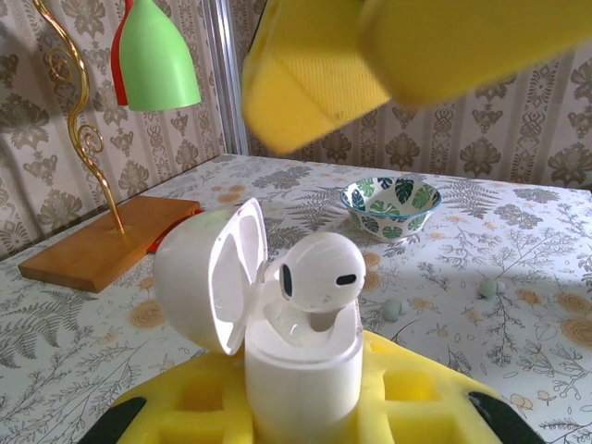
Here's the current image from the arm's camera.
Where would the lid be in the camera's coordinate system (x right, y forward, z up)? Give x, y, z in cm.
[-1.4, 5.7, -0.6]
